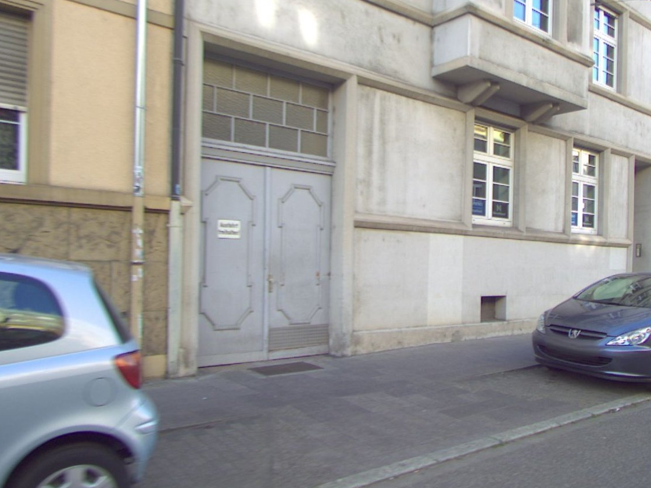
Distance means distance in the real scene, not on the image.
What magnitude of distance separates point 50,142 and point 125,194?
869 millimetres

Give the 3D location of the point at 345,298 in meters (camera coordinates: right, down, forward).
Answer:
(0.30, 0.78, 8.48)

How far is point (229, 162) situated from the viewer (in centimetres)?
782

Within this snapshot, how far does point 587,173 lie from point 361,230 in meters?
6.77

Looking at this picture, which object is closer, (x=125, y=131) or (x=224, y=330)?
(x=125, y=131)

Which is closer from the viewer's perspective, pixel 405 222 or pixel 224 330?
pixel 224 330

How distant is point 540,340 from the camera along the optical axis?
699 cm

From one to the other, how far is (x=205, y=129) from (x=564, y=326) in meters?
5.17

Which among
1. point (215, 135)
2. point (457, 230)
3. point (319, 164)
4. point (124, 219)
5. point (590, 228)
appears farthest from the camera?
point (590, 228)

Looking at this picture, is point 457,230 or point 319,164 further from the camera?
point 457,230

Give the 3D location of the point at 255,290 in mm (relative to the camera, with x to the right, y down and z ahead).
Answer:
(-942, 613, 8007)

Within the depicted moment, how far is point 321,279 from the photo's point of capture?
8612mm

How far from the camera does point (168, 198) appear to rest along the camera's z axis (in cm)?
693

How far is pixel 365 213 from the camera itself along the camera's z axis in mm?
8649

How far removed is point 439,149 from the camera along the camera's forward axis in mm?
9657

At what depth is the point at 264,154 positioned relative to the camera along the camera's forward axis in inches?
317

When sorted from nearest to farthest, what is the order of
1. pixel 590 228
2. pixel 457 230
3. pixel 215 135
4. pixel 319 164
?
1. pixel 215 135
2. pixel 319 164
3. pixel 457 230
4. pixel 590 228

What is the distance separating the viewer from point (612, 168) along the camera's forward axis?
12951 mm

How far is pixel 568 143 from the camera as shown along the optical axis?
11865 millimetres

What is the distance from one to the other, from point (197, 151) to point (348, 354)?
3.42 meters

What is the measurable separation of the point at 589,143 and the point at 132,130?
991 cm

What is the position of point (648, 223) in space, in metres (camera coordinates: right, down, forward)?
(8.44, -0.52, 14.31)

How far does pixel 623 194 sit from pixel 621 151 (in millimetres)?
988
